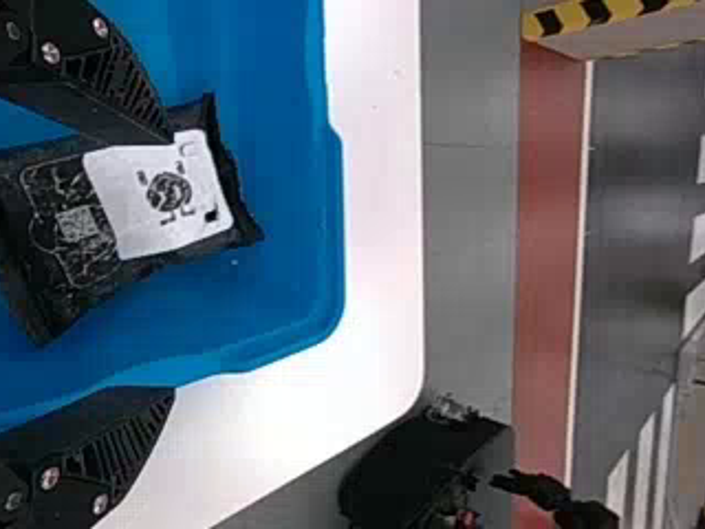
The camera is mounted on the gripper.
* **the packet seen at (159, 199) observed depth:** 24 centimetres
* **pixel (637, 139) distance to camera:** 370 centimetres
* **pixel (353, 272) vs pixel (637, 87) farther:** Pixel (637, 87)
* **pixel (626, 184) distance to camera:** 361 centimetres
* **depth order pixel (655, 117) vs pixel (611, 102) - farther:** Pixel (655, 117)
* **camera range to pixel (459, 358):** 201 centimetres
